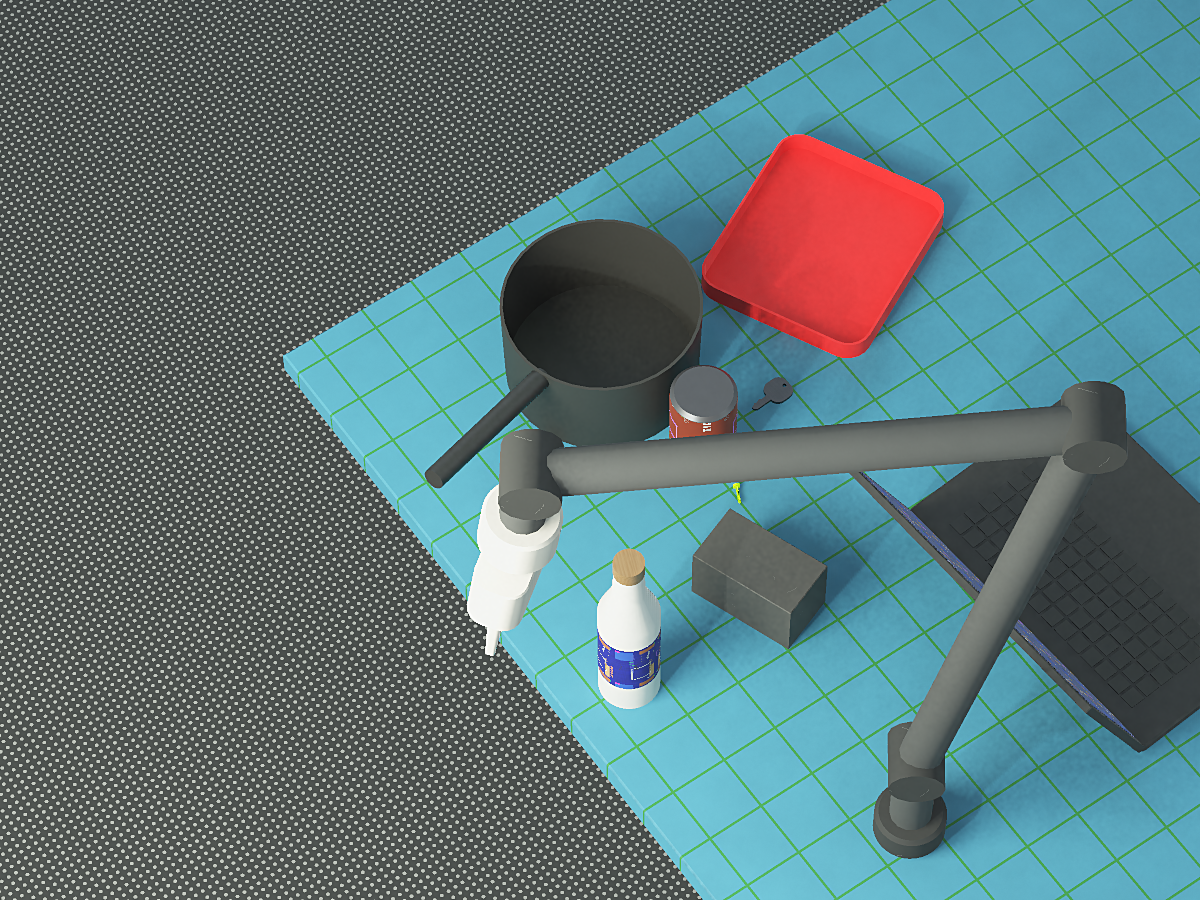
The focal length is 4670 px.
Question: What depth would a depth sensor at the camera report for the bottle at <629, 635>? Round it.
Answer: 4.4 m

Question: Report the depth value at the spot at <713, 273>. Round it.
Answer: 4.7 m

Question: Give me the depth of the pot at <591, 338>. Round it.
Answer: 4.7 m

